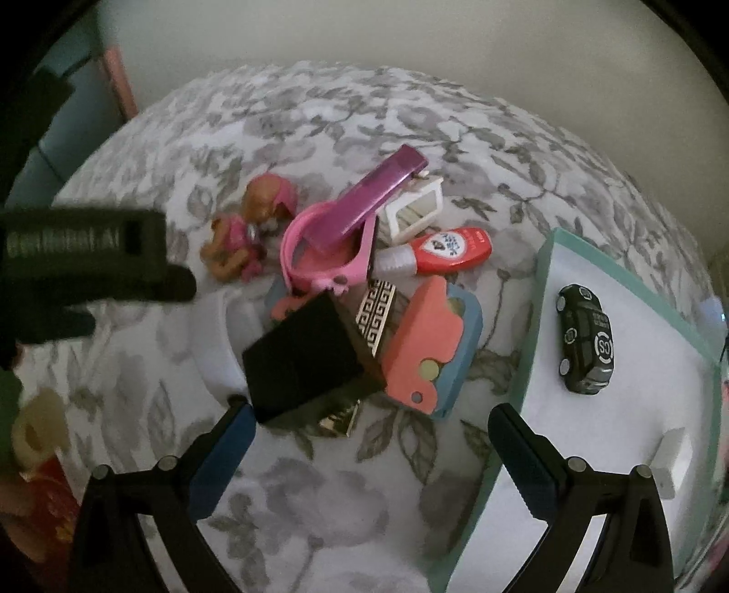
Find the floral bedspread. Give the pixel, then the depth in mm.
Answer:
(319, 114), 256 mm

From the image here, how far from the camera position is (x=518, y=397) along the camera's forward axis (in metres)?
0.120

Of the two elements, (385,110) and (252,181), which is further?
(385,110)

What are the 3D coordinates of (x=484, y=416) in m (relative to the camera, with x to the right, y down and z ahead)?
(0.063, 0.052, 0.138)

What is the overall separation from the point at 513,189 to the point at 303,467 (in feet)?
0.866

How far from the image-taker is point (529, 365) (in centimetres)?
12.1

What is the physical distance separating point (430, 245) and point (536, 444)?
0.395ft

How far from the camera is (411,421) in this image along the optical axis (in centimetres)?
13.7

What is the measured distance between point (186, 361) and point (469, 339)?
0.167m

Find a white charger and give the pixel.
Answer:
(672, 461)

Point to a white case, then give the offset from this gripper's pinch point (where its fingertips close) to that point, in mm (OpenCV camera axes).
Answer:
[415,210], offset (28, -107, 38)

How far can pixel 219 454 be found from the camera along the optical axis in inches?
2.87

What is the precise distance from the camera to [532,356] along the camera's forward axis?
0.121 metres

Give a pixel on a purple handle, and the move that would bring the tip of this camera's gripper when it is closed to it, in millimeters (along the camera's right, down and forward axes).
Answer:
(346, 228), offset (-13, -85, 12)

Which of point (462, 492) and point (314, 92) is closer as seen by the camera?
point (462, 492)

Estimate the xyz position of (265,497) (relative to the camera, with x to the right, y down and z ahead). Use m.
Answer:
(-0.055, 0.093, 0.119)

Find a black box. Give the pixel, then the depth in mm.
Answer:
(310, 361), 102 mm

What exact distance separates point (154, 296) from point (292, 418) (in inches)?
3.02

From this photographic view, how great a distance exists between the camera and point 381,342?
139mm

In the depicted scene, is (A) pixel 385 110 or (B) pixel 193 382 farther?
(A) pixel 385 110

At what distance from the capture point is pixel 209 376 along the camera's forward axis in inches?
4.07

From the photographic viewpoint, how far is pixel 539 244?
18.4 centimetres

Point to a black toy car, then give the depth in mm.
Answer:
(586, 338), 126 mm
